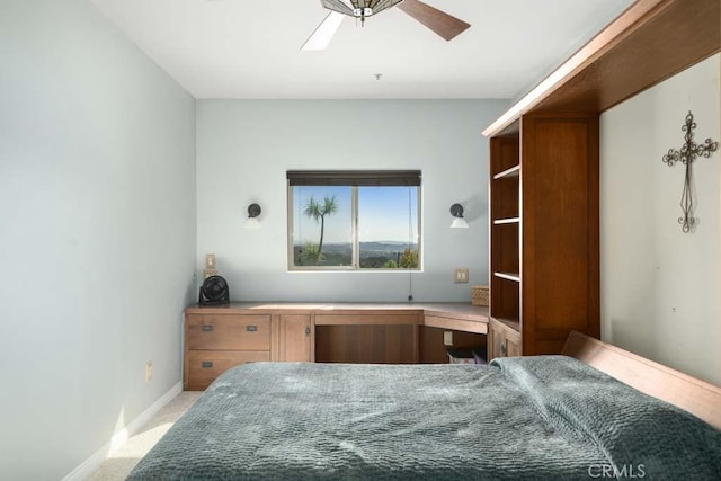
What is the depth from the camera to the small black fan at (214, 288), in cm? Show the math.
Edges: (199, 290), (229, 290)
Real size parallel to the image plane: about 25.2 cm
Size in the image = 229 - 199 = 30 px
Focal length: about 470 px
Distance from the camera = focal length * real size / size in the image = 470 * 25.2 / 30 = 394.8 cm
